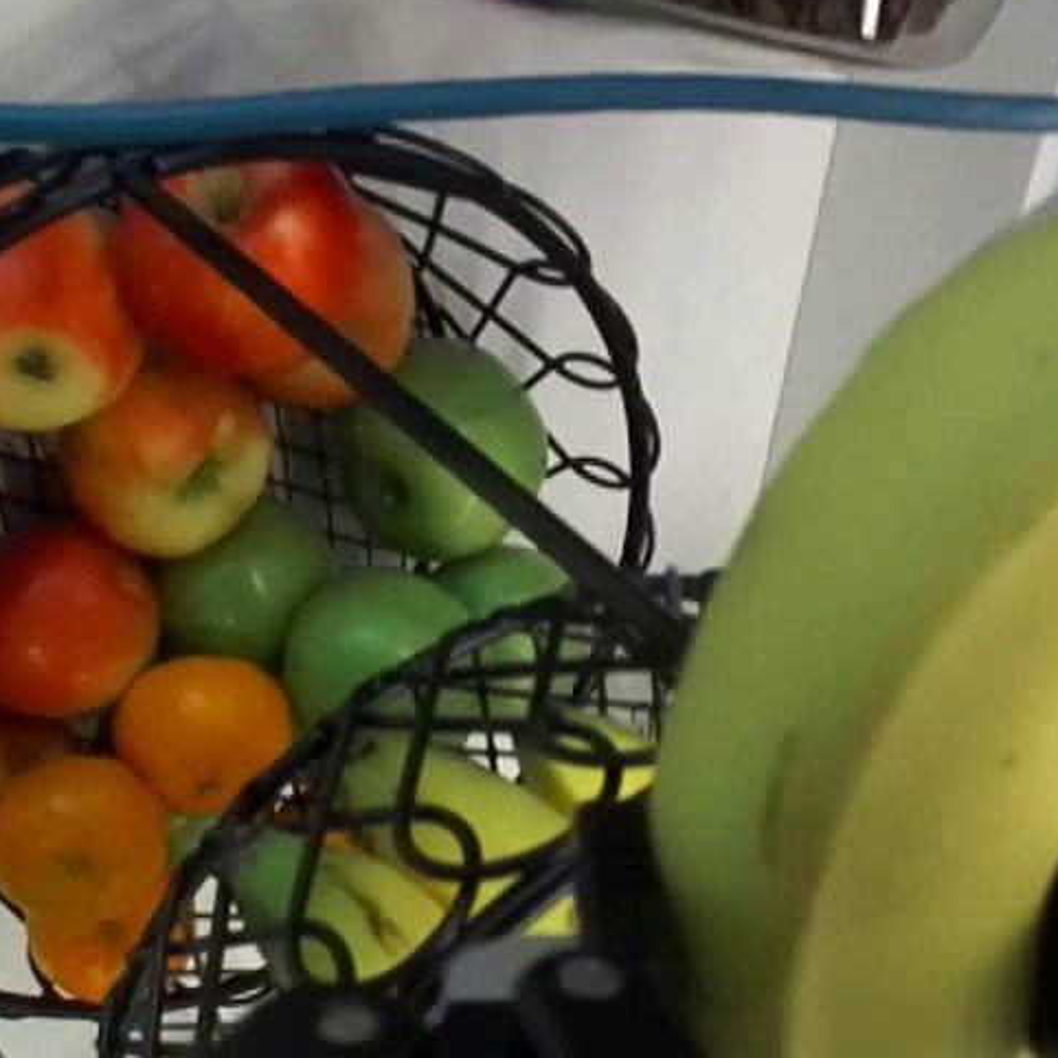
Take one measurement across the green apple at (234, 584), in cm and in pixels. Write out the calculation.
True size ≈ 5.7 cm
Opposite edges: (194, 653), (283, 504)
Apparent size = √((283 - 194)² + (653 - 504)²) = 174 px
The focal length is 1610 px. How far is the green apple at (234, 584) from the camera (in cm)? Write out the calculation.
Distance = focal length × true size / apparent size = 1610 × 5.7 / 174 = 52.7 cm
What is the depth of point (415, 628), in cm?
50.8
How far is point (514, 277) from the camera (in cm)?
52.4
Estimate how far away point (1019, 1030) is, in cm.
15.0
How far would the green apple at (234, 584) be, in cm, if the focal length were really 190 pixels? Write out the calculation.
Distance = focal length × true size / apparent size = 190 × 5.7 / 174 = 6.2 cm
